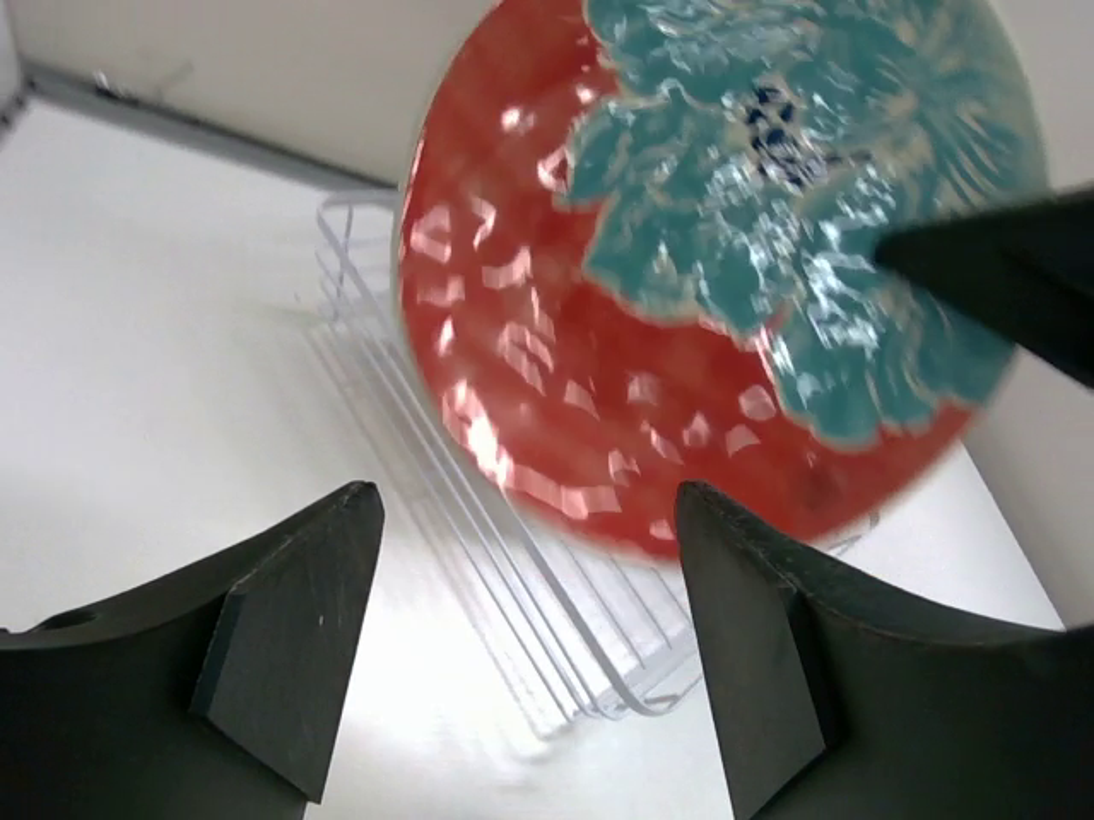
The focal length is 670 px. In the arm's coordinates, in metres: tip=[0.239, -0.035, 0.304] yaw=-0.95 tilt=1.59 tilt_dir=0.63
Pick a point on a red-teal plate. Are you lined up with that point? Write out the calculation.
Red-teal plate: at (655, 188)
Spot straight below the gripper: (308, 778)
Gap right in the image ≈ 0.038 m
Gap up in the image ≈ 0.125 m
Image right, in the arm's axes = (cos(yaw), sin(yaw)) = (cos(-0.95), sin(-0.95)) = (0.582, -0.813)
Image up, in the arm's axes = (-sin(yaw), cos(yaw)) = (0.813, 0.582)
Move = gap right · image right + gap up · image up = 0.038 · (0.582, -0.813) + 0.125 · (0.813, 0.582) = (0.124, 0.042) m
New position = tip + move = (0.239, -0.035) + (0.124, 0.042) = (0.363, 0.007) m
Length of the move = √(0.124² + 0.042²) = 0.131 m
Lined up (within 0.02 m)? 0.131 ≥ 0.02, so no
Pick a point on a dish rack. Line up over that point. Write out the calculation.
Dish rack: at (564, 615)
Spot straight below the gripper: (308, 778)
Gap right in the image ≈ 0.157 m
Gap up in the image ≈ 0.122 m
Image right, in the arm's axes = (cos(yaw), sin(yaw)) = (cos(-0.95), sin(-0.95)) = (0.582, -0.813)
Image up, in the arm's axes = (-sin(yaw), cos(yaw)) = (0.813, 0.582)
Move = gap right · image right + gap up · image up = 0.157 · (0.582, -0.813) + 0.122 · (0.813, 0.582) = (0.191, -0.057) m
New position = tip + move = (0.239, -0.035) + (0.191, -0.057) = (0.430, -0.092) m
Length of the move = √(0.191² + (-0.057)²) = 0.199 m
Lined up already (within 0.02 m)? 0.199 ≥ 0.02, so no
